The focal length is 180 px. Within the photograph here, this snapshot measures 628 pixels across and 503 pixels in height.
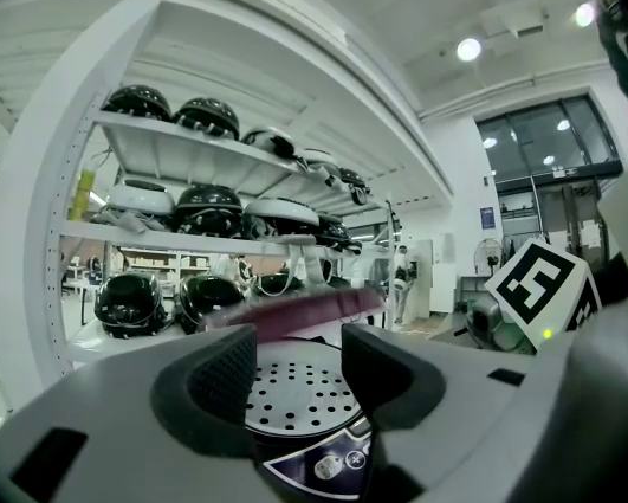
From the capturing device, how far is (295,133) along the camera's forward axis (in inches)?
67.77

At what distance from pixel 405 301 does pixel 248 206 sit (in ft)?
12.26

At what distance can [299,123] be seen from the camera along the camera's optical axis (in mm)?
1620

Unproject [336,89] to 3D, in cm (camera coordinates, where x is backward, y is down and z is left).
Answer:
(-104.3, -120.8, -19.2)

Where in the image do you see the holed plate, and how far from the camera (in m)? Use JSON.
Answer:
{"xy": [303, 393], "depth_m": 0.254}

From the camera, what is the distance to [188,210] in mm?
571

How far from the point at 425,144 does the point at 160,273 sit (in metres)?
6.18

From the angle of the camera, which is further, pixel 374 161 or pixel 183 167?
pixel 374 161

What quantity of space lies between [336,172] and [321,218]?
288mm

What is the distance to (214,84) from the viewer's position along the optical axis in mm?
1063

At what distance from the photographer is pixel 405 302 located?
3546 millimetres

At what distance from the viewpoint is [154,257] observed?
3.68 m

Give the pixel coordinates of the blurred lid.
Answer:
[297,308]

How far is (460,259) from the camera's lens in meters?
3.31

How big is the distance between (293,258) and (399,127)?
6.344 feet

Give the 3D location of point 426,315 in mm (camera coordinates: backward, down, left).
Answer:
(-3453, 1382, -2397)

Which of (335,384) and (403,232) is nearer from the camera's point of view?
(335,384)

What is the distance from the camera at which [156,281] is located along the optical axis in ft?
2.51

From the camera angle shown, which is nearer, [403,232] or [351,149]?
[351,149]
